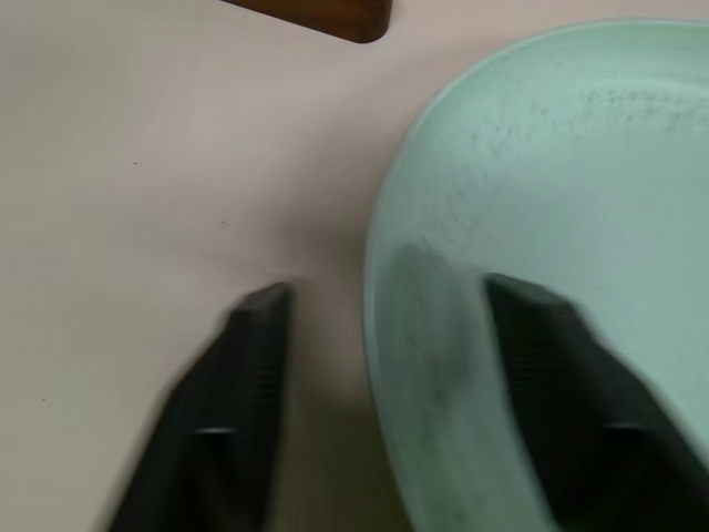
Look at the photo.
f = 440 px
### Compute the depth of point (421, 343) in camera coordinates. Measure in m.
Maybe 0.098 m.

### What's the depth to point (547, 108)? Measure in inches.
Approximately 5.2 in.

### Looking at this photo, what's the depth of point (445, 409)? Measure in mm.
Point (445, 409) sits about 92 mm away.

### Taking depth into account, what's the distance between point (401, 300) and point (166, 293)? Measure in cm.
They're about 5.9 cm apart.

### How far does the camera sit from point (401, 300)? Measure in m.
Roughly 0.101 m.

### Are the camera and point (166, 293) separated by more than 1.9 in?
yes

